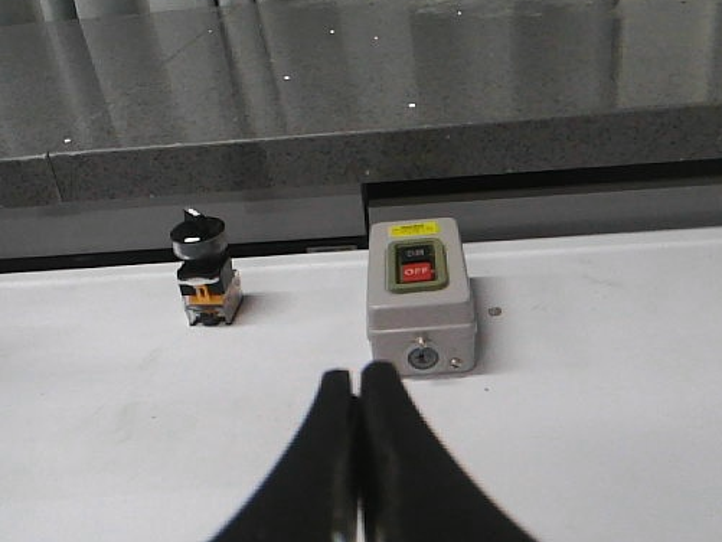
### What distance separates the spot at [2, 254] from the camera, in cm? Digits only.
56.3

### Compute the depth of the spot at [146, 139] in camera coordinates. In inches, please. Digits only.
20.3

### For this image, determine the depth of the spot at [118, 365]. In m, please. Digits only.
0.441

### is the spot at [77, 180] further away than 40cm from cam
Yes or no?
Yes

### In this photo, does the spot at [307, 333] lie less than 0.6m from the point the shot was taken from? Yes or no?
Yes

